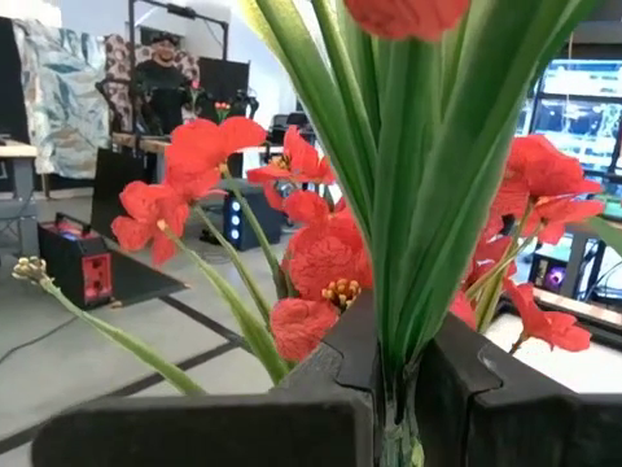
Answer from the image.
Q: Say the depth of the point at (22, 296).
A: 8.3 ft.
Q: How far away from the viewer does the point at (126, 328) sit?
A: 7.4 ft.
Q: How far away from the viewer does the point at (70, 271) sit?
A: 7.9 ft.
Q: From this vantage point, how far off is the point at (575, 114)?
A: 12.3 ft.
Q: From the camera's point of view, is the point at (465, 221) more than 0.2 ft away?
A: Yep.
